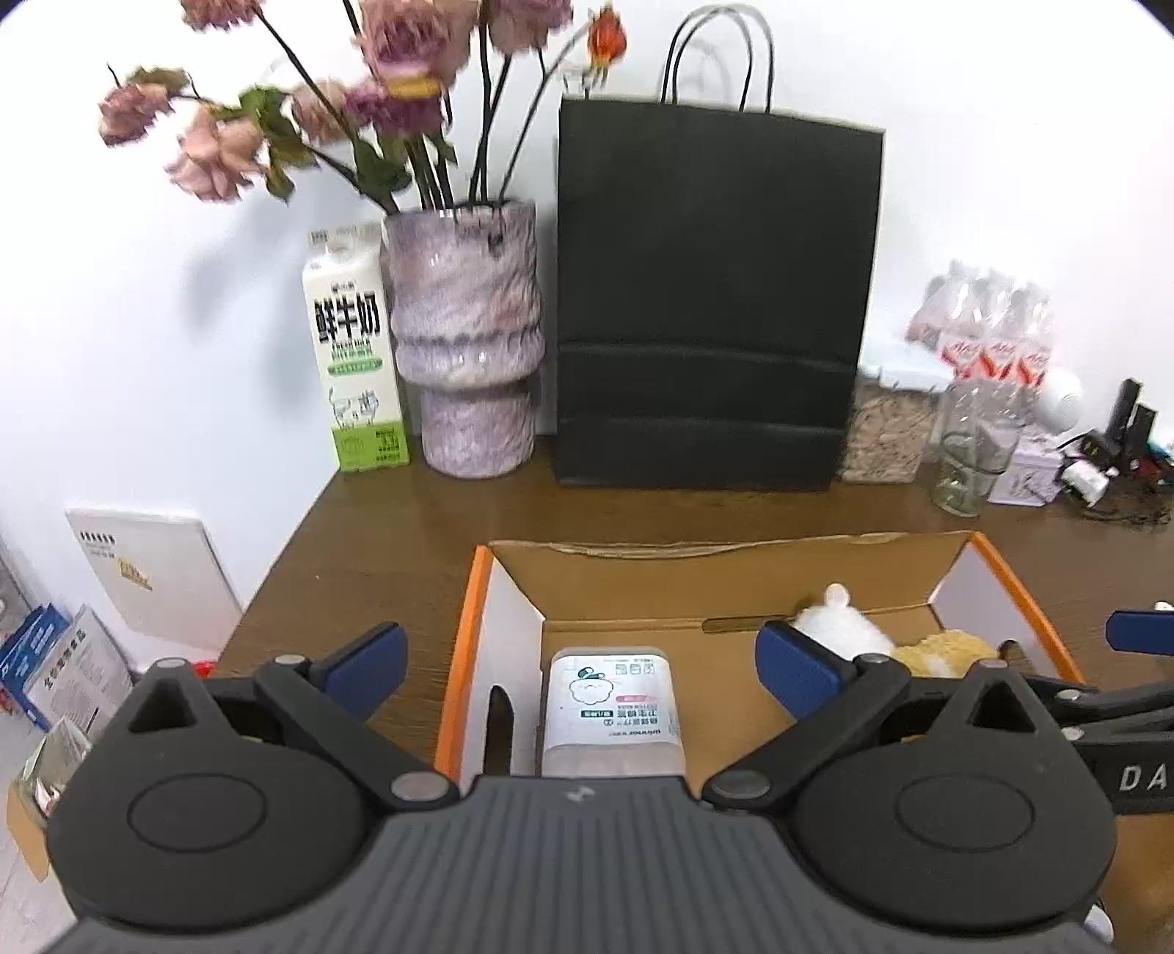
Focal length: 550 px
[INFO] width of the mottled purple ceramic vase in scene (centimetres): 12.5
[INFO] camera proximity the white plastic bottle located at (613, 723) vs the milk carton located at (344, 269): white plastic bottle
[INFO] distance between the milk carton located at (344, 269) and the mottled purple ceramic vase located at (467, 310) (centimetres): 12.5
